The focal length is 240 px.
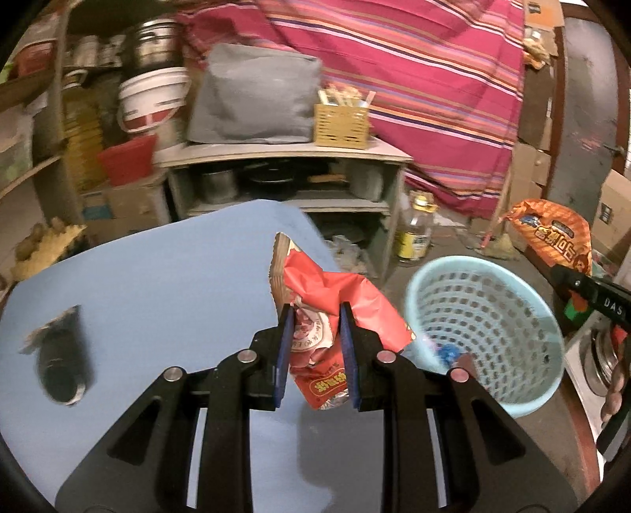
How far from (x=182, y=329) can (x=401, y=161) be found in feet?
2.310

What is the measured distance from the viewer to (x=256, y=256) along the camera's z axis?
343 millimetres

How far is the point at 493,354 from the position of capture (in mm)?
317

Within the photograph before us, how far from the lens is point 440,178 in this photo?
1.119m

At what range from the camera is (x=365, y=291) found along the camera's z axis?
0.116m

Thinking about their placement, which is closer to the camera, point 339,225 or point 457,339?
point 457,339

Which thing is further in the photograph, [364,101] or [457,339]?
[364,101]

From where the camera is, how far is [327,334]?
10.7 cm

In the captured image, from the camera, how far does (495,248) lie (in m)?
1.201

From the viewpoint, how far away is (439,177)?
3.669 feet

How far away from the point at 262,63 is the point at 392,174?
0.558 metres

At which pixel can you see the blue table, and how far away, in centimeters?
[158,284], 28.5 centimeters

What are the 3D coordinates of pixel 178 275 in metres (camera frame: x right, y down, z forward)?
(-0.193, 0.035, 0.303)

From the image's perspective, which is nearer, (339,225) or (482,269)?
(482,269)

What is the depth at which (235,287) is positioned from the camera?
0.292m

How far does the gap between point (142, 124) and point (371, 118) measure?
0.929 metres

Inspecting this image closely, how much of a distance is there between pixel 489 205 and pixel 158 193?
173.0 cm

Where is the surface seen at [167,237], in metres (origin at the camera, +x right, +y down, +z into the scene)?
(-0.261, -0.023, 0.372)
